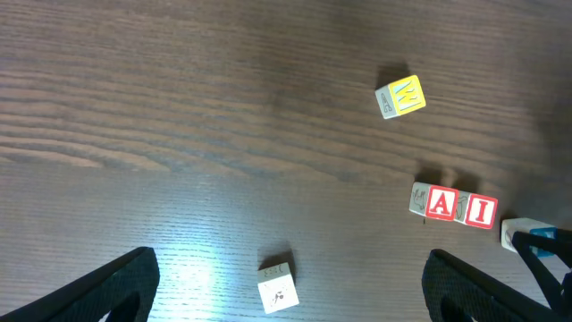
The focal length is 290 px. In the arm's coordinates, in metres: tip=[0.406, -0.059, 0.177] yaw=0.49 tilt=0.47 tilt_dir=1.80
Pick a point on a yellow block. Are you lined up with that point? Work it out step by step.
Yellow block: pixel (406, 92)
Where the gripper would land: (262, 196)
Offset right in the picture: about 0.126 m
Offset up in the picture: about 0.096 m
Picture right, in the arm's axes = (cos(yaw), sin(yaw)) = (cos(0.49), sin(0.49)) = (0.882, 0.471)
Picture up, in the arm's axes = (-sin(yaw), cos(yaw)) = (-0.471, 0.882)
Move = offset right * picture right + offset up * picture up = 0.126 * (0.882, 0.471) + 0.096 * (-0.471, 0.882) = (0.066, 0.144) m
Target = tip + move = (0.406, -0.059) + (0.066, 0.144) = (0.472, 0.085) m
Length of the move = sqrt(0.066^2 + 0.144^2) = 0.158 m
Lined up (within 0.02 m)? 0.158 >= 0.02, so no
